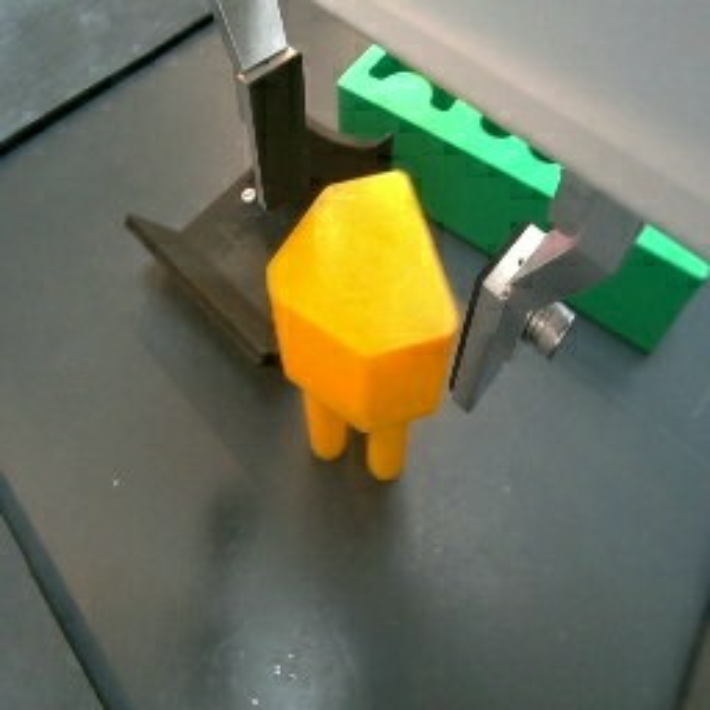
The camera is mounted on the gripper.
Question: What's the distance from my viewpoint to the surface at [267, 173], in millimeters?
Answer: Estimated at 159 mm.

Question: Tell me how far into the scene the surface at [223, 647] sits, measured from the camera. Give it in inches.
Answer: Estimated at 7.5 in.

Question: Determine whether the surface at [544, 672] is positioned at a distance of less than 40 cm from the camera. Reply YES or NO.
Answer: YES

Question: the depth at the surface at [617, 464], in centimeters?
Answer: Around 22.2 cm.

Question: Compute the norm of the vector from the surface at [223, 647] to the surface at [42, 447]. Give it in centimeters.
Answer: Straight line: 13.3 cm.

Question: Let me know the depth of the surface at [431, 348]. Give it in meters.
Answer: Around 0.139 m.

